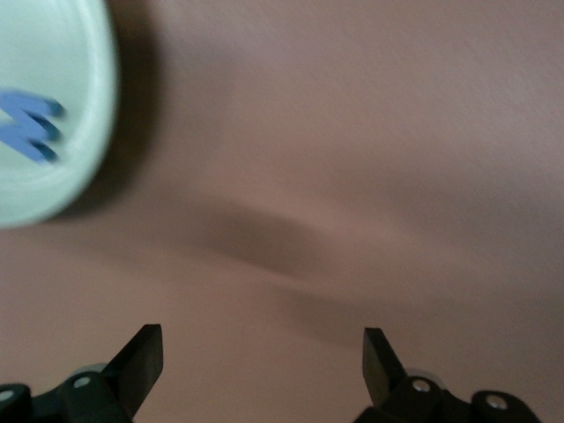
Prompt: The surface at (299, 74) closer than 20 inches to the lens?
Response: Yes.

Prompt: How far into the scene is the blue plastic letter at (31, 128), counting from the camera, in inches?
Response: 7.6

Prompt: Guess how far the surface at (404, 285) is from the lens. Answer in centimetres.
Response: 21.3

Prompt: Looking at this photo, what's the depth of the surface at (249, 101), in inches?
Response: 7.3

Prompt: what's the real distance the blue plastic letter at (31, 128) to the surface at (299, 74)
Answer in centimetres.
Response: 15.4

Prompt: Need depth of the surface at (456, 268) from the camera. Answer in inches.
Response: 8.1

